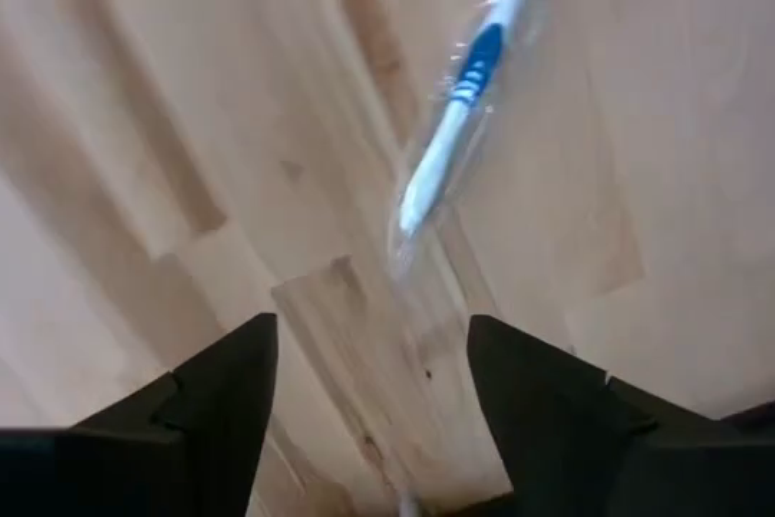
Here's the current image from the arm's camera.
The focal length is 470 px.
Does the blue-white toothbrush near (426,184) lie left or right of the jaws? Right for the blue-white toothbrush near (426,184).
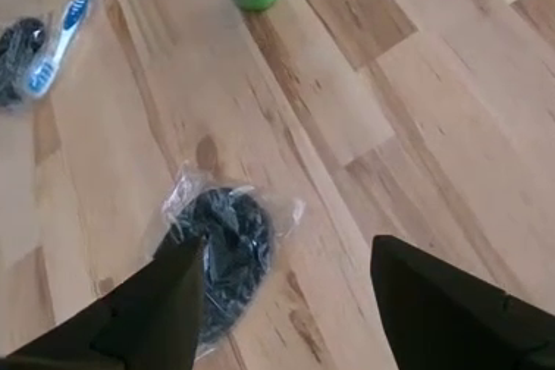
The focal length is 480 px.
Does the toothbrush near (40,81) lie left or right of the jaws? Left for the toothbrush near (40,81).
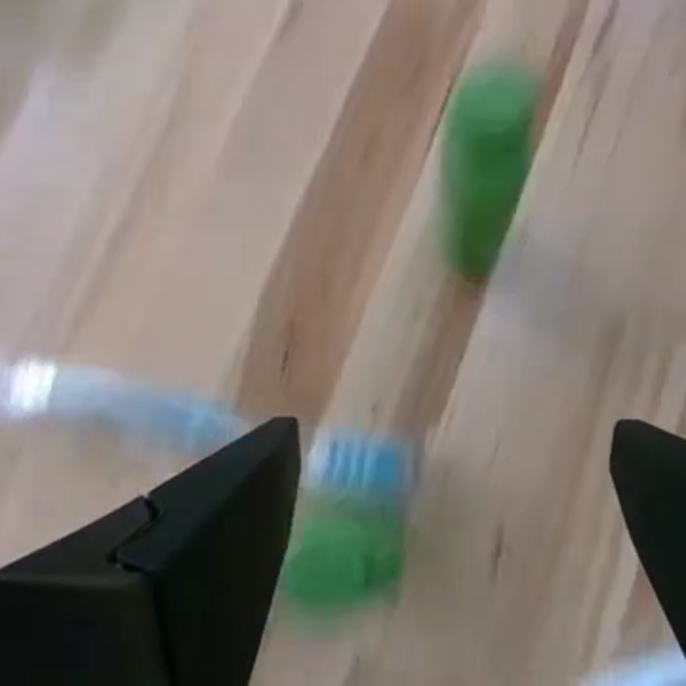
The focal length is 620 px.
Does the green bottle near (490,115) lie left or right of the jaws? Right for the green bottle near (490,115).
